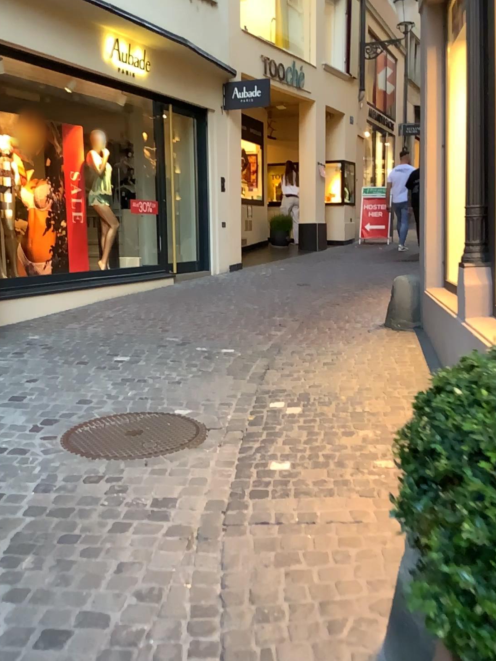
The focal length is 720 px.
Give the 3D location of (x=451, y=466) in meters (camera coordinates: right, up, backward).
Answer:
(0.27, -0.18, -0.95)

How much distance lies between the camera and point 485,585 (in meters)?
0.84

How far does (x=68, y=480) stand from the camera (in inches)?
124

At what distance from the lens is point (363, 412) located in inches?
156

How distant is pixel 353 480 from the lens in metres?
3.08

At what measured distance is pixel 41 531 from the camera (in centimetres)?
268

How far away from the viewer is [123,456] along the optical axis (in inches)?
135

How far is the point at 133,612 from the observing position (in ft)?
7.14

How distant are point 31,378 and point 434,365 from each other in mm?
2664

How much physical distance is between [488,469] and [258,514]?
79.4 inches

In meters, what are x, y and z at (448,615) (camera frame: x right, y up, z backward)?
(0.24, -0.35, -0.88)

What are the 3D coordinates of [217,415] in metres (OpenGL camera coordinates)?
(-0.16, -0.47, -4.03)

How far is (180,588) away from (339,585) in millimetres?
499

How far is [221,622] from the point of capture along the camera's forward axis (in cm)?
213

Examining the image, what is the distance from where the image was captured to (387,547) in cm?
249
